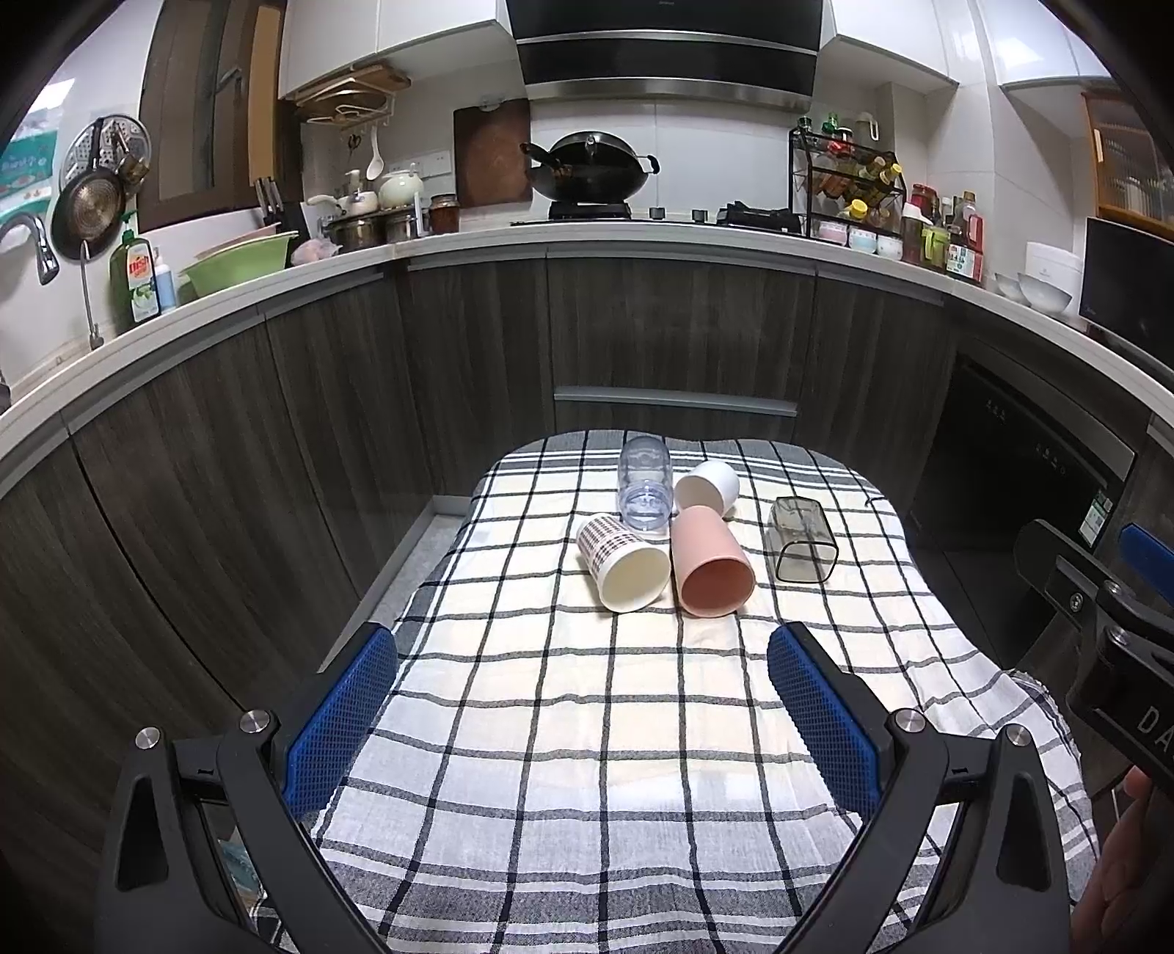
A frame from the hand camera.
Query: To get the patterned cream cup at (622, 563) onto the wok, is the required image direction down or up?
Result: up
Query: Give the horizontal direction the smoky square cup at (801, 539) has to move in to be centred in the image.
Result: left
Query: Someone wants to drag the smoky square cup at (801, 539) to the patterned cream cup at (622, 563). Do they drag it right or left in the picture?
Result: left
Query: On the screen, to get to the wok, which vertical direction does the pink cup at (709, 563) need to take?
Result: up
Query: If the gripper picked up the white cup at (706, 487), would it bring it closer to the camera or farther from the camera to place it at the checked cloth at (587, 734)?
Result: closer
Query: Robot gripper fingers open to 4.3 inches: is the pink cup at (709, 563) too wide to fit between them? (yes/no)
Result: no
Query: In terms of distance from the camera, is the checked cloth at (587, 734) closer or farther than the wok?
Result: closer
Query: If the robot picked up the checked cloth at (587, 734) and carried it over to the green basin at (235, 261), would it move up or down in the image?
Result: up
